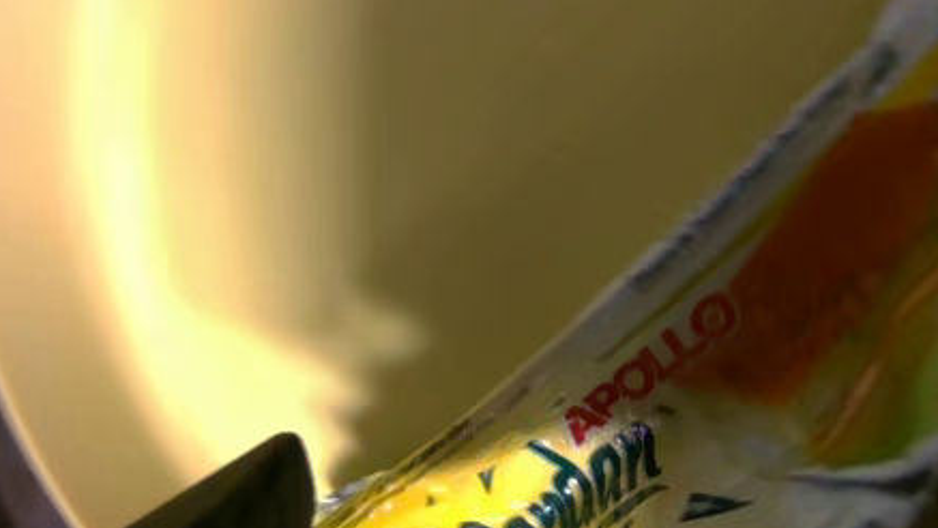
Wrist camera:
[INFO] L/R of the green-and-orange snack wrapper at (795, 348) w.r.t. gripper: Right
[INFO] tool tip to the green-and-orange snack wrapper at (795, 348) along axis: 1.0 centimeters
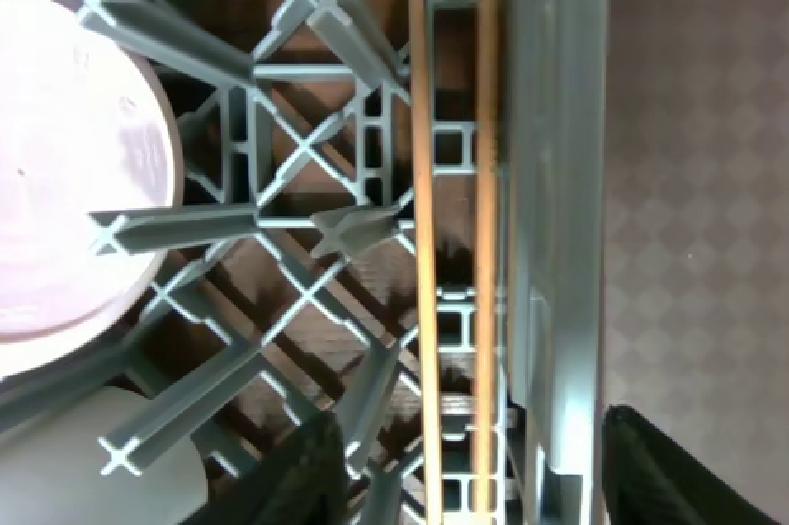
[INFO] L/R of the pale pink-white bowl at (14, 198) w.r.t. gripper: Left
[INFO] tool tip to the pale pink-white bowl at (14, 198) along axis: 4.2 centimeters
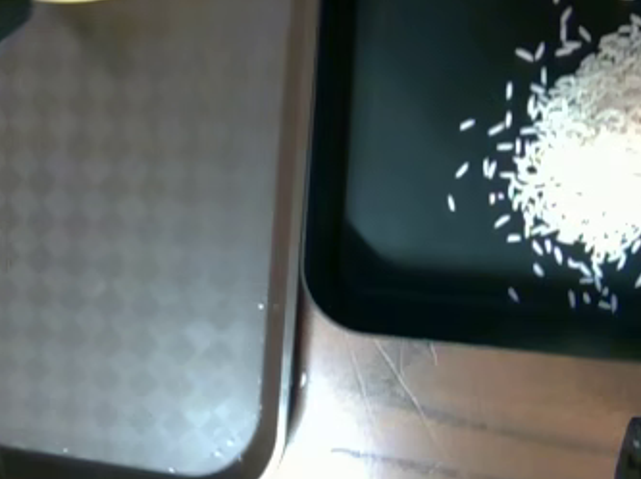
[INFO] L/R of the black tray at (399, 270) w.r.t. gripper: Right
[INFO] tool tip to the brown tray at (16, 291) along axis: 18.5 centimeters
